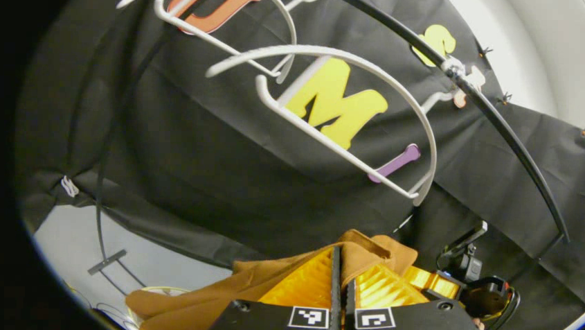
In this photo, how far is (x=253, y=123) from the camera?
2.376 ft

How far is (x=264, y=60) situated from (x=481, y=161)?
1.011m

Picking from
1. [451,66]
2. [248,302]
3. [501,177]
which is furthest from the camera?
[501,177]

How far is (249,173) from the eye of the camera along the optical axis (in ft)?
2.677

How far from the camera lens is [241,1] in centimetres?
52.6

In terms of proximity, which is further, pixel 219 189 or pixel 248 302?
pixel 219 189

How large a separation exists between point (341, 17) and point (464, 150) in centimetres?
81.0

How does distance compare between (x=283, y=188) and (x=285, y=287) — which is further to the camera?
(x=283, y=188)

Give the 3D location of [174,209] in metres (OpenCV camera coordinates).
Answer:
(-0.569, 0.237, 0.921)

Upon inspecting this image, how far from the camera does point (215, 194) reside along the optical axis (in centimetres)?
85.6

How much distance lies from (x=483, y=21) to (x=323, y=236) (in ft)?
4.752

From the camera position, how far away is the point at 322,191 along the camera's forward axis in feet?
2.847

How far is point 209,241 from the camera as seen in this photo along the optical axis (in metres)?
1.069

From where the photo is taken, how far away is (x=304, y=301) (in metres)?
0.080

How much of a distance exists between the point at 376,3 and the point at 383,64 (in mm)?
282

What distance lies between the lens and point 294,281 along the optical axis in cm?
9.7

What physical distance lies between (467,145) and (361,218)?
2.023ft

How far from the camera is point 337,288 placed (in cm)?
8.9

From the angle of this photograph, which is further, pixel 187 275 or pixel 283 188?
pixel 187 275

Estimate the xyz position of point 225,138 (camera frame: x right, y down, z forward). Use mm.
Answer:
(-236, -99, 741)

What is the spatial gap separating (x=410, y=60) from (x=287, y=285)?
2.918ft

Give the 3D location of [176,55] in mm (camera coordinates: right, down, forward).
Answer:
(-420, -391, 585)

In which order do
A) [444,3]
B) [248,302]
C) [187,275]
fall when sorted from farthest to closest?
[187,275] > [444,3] > [248,302]
